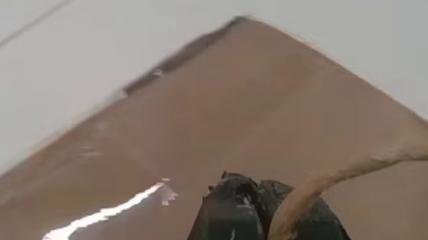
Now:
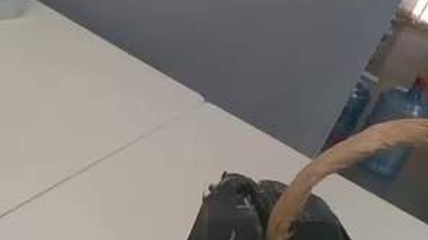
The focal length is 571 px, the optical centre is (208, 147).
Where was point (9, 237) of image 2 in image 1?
[90, 11]
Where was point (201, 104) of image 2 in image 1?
out of view
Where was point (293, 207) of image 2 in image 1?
on the gripper
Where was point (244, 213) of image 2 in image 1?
on the gripper
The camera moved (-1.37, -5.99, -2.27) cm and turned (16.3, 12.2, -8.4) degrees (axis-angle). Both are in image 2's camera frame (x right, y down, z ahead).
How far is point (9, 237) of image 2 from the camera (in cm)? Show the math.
In image 1: (90, 11)
Lens distortion: small
Corrected for the turn = (90, 11) rotated by (-16.3, -12.2, 8.4) degrees = (-28, 147)
Shift in y = 147 - 237 = -90 px
Pixels from centre = 147 - 147 = 0 px
Depth = (focal length · move down - pixels from centre · move ahead) / shift = (571 · (-5.99) - 0 · (-2.27)) / (-90) = (-3420.29 - 0) / (-90) = -3420.29 / (-90) = 38.0 cm
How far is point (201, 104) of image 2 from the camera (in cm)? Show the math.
In image 1: out of view, so can't triangulate
Depth by eye ≈ 66.1 cm
